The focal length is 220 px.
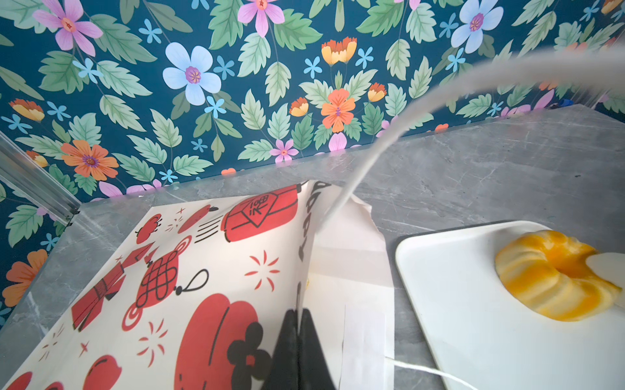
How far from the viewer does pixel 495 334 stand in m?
0.23

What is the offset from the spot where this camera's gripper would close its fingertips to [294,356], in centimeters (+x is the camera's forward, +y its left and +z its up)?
(-2.6, 0.1, 0.4)

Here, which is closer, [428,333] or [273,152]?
[428,333]

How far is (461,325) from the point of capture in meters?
0.24

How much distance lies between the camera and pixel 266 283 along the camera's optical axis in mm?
126

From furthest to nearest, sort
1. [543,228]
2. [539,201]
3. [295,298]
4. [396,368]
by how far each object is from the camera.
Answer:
[539,201], [543,228], [396,368], [295,298]

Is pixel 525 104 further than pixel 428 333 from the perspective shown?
Yes

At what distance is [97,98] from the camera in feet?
1.17

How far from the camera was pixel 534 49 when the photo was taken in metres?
0.43

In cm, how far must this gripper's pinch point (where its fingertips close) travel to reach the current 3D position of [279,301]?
2.5

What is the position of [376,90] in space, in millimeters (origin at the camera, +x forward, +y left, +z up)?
(431, -151, 199)

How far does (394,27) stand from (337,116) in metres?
0.16

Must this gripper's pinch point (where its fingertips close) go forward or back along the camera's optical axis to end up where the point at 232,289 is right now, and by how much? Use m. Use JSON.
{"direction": "forward", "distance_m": 0.038}

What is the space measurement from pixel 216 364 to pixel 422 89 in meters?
0.53

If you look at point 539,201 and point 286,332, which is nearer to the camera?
point 286,332

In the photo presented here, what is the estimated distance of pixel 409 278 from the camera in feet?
0.92

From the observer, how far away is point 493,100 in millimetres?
491

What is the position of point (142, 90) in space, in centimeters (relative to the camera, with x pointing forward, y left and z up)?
(36.2, 26.2, 16.8)

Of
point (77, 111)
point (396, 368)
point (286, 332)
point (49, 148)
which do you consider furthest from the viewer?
point (49, 148)

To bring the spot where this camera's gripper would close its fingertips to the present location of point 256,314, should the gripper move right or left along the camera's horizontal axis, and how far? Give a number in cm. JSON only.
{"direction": "left", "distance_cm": 2.2}

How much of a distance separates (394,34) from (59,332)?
591 millimetres

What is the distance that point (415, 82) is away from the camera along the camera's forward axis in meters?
0.43

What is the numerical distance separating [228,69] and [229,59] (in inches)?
0.52

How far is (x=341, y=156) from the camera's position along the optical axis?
461 mm

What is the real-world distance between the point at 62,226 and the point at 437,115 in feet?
2.81

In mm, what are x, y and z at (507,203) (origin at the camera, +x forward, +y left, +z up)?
(342, -327, -8)
